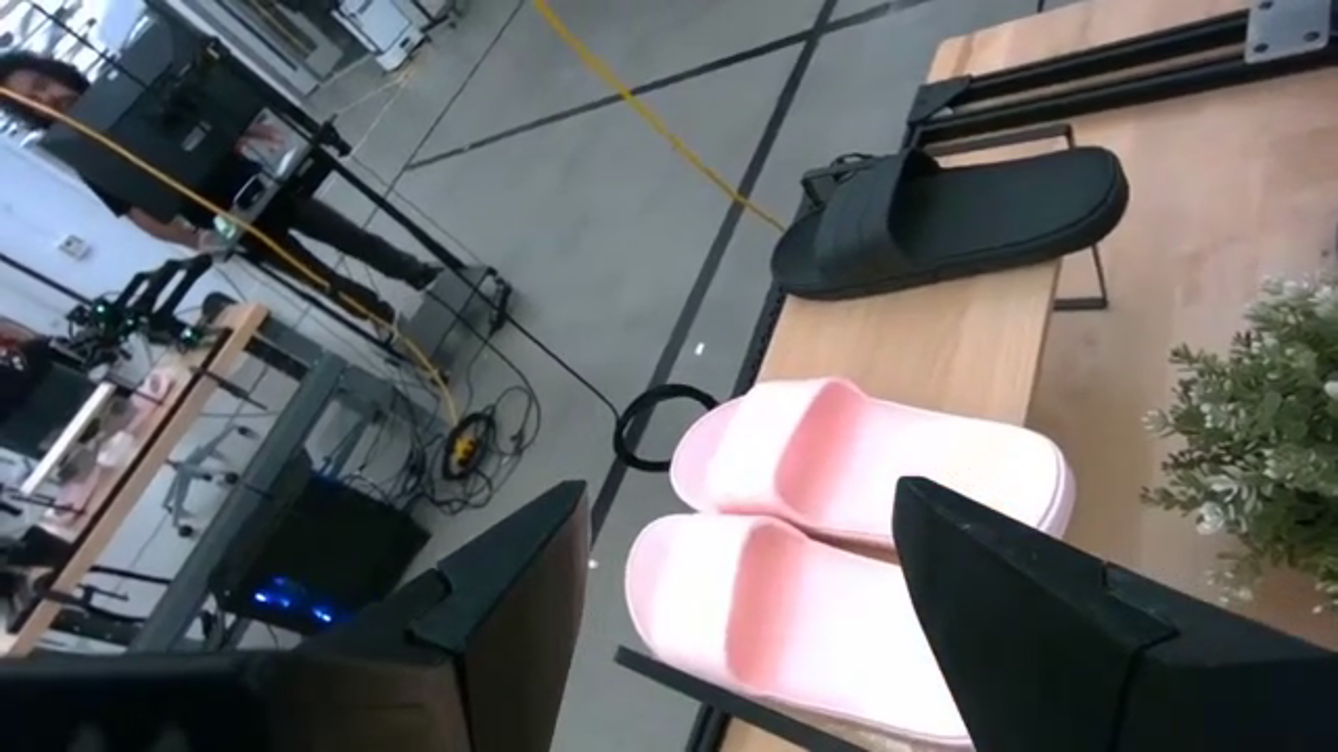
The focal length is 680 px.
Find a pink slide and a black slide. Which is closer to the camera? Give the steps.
Pink slide: pixel (797, 456), depth ≈ 40.5 cm
Black slide: pixel (916, 222), depth ≈ 49.3 cm
Comparison: 40.5 < 49.3
Answer: pink slide
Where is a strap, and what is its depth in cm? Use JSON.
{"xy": [657, 395], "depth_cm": 187.0}
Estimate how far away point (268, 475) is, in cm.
222.3
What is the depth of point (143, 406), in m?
2.21
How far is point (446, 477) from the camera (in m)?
2.54
